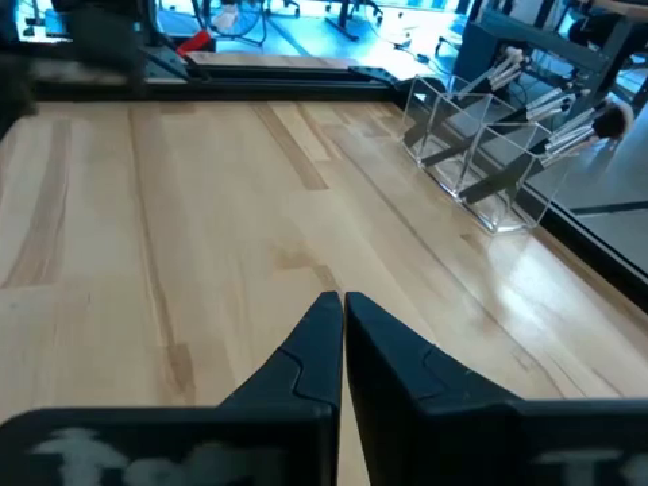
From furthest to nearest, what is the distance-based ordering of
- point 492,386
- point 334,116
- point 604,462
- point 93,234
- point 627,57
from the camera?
point 627,57 > point 334,116 > point 93,234 > point 492,386 > point 604,462

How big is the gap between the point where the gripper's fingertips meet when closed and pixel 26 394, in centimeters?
19.0

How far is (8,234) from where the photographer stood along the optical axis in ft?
0.951

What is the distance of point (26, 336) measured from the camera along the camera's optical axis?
0.233m

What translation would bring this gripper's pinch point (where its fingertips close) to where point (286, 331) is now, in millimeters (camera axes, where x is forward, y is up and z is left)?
(159, -36, 29)

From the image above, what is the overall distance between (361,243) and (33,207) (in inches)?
9.78

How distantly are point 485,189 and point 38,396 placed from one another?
0.375 m

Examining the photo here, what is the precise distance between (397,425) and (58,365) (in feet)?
0.717

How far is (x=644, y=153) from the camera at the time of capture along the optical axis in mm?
3056

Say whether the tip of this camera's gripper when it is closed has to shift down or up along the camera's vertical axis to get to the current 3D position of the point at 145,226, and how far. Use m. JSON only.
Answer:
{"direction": "up", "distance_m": 0.030}

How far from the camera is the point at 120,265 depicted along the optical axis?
11.28 inches

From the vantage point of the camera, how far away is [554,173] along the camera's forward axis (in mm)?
390

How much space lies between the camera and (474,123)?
41.1 cm

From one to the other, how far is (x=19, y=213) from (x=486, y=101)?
1.393ft

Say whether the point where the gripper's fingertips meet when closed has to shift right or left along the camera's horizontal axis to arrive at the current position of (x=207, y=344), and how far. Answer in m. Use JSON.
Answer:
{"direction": "left", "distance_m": 0.074}

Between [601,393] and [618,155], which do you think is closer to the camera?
[601,393]

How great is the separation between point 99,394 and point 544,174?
0.384 metres

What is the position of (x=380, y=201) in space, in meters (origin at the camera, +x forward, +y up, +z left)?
(0.403, 0.038, -0.051)

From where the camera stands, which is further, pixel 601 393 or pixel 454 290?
pixel 454 290

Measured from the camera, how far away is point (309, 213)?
37.1cm

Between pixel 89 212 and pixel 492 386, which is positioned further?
pixel 89 212

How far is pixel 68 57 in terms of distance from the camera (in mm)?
229

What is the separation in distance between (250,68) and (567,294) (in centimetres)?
45.1

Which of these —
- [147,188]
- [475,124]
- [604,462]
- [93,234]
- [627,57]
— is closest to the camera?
[604,462]

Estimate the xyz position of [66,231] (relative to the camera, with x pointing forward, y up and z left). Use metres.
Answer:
(0.301, 0.008, 0.181)

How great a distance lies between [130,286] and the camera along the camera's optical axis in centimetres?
27.3

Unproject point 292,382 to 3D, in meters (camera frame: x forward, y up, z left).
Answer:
(0.064, -0.020, 0.005)
